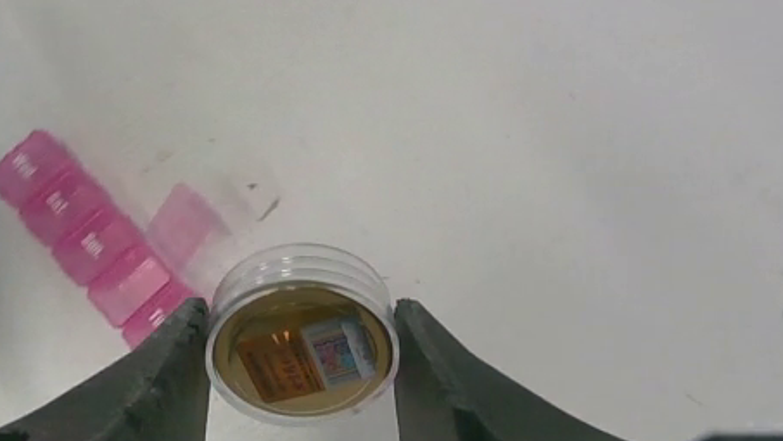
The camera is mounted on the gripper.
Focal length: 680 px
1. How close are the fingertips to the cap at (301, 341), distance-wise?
roughly 1.7 cm
